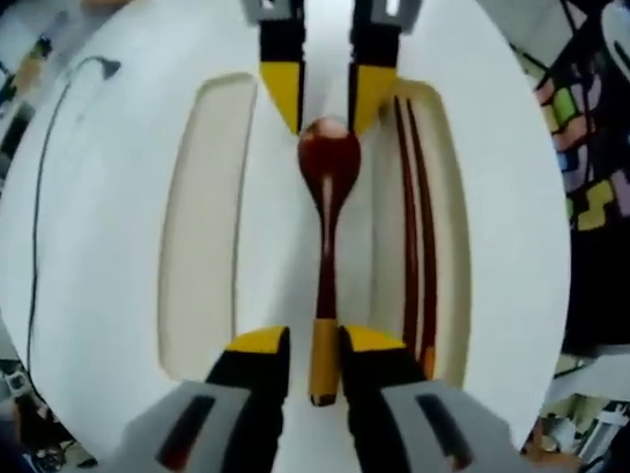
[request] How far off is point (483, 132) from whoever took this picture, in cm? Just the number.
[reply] 15.0
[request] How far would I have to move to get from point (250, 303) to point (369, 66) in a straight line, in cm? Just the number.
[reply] 14.3
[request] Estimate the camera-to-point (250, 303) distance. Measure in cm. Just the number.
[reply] 13.2
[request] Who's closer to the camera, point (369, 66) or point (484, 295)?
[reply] point (369, 66)
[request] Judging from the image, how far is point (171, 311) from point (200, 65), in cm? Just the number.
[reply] 23.2
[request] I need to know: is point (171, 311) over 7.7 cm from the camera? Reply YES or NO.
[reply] YES.
